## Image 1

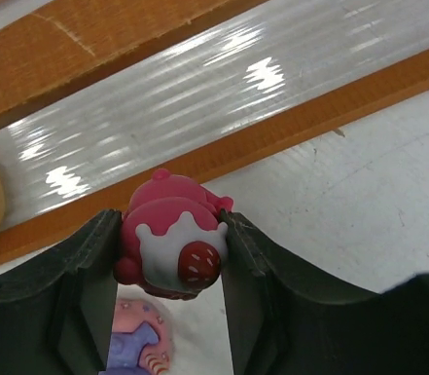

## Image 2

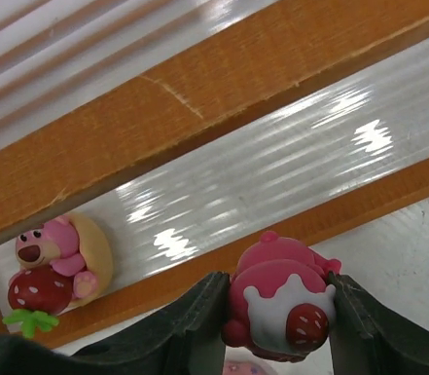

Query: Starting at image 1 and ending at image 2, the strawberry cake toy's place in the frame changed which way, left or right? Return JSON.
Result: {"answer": "right"}
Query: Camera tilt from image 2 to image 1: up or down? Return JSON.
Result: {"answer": "down"}
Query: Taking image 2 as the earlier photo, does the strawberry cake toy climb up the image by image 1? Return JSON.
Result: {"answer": "yes"}
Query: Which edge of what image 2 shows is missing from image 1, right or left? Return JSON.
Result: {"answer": "left"}
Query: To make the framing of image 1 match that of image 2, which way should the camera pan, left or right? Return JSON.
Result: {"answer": "left"}
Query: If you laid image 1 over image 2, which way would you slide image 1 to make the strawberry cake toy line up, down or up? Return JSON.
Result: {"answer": "down"}
